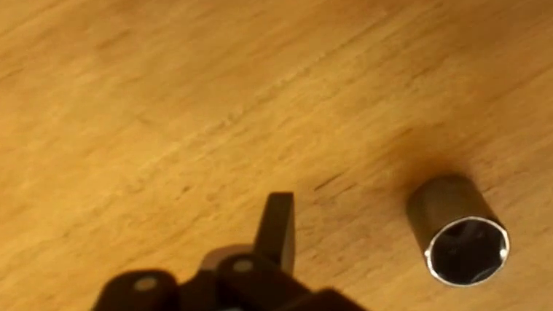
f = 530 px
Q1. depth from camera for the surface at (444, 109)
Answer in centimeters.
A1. 16.5 cm

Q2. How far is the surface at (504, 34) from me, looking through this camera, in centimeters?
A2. 15.5 cm

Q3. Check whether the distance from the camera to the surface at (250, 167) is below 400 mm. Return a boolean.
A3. true

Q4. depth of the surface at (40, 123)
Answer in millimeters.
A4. 172 mm

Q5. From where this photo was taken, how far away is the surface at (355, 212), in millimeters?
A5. 181 mm

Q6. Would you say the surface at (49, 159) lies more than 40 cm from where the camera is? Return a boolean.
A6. false

